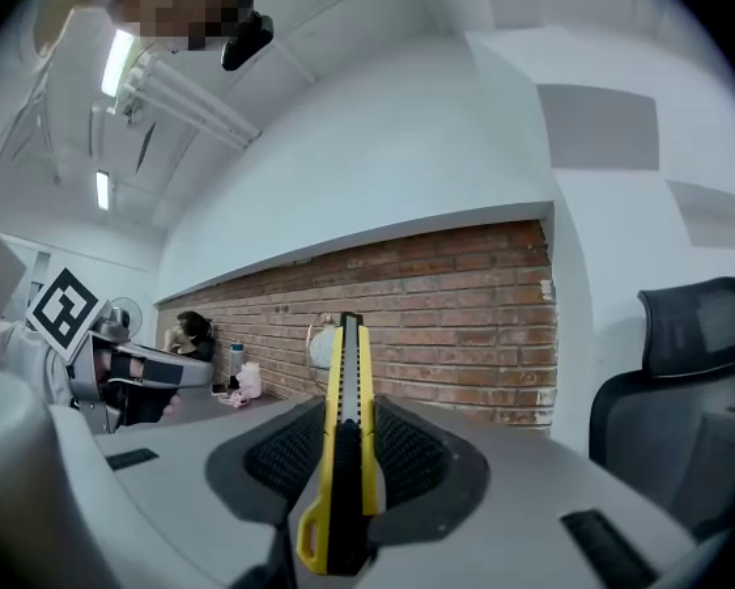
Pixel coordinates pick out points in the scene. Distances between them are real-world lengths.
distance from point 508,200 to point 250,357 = 52.5 in
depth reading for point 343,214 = 27.0 in
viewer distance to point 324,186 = 30.1 in
